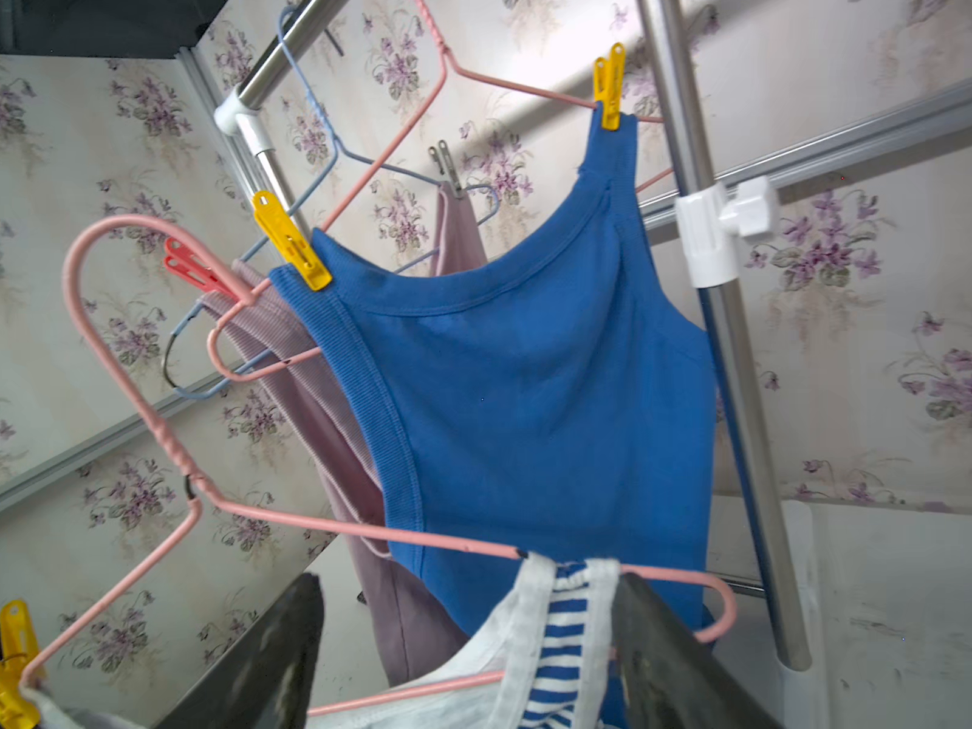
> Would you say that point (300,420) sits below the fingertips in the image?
no
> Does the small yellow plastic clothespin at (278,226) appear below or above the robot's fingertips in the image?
above
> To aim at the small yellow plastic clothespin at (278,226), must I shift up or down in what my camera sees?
up
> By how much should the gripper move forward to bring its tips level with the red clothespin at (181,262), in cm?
19.6
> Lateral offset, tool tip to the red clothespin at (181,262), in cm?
18.2 left
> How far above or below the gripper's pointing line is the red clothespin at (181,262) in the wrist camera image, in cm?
2.5 up
